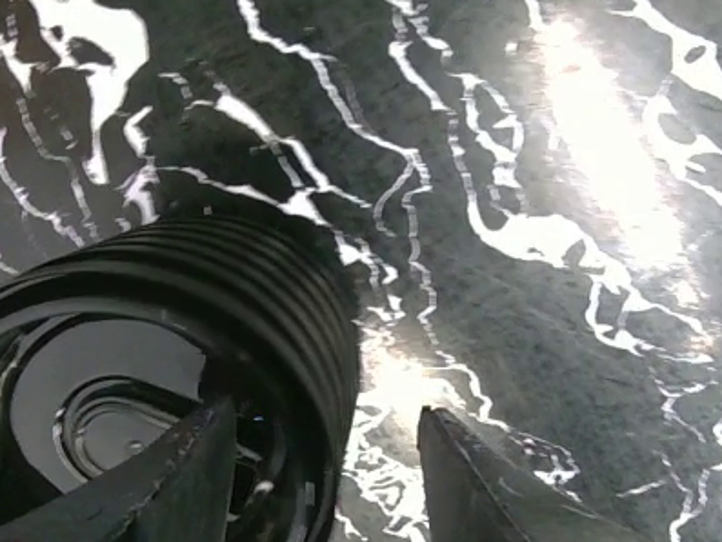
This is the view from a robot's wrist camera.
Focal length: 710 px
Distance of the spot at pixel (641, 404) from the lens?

The range from the camera to the spot at pixel (641, 404) is 227 millimeters.

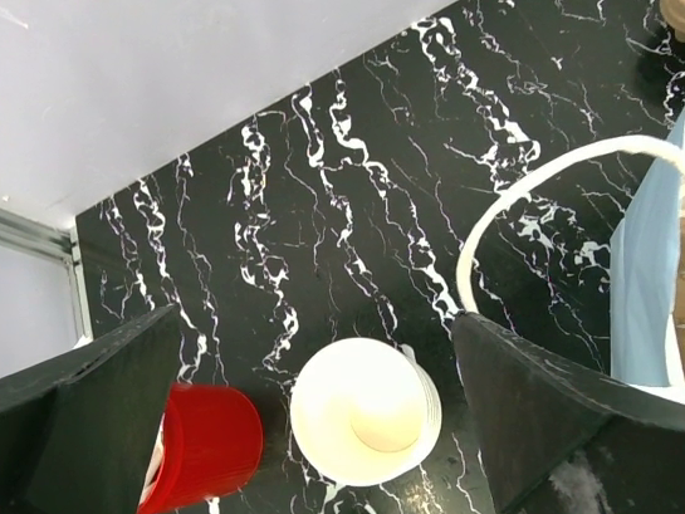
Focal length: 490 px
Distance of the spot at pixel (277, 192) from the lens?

The range from the camera to the spot at pixel (277, 192) is 551 millimeters.

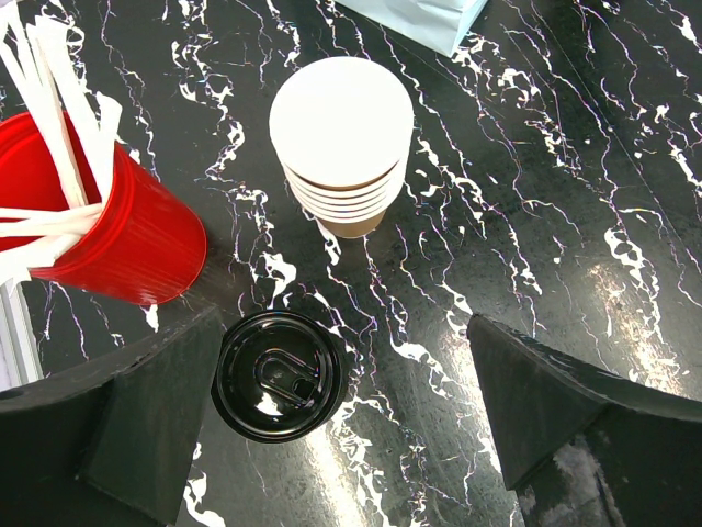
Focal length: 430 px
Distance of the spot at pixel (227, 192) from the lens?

The range from the camera to the spot at pixel (227, 192) is 420 millimeters.

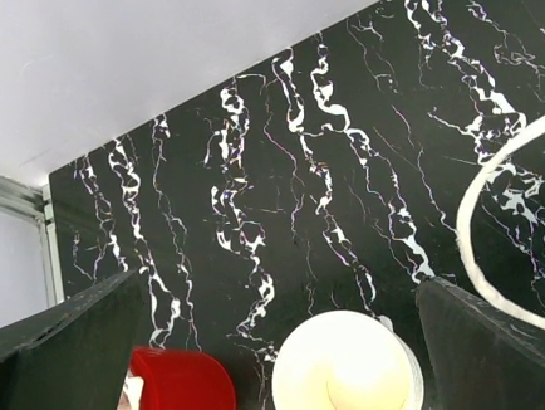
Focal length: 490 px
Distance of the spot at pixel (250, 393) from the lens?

The range from the camera to the spot at pixel (250, 393) is 467 millimeters.

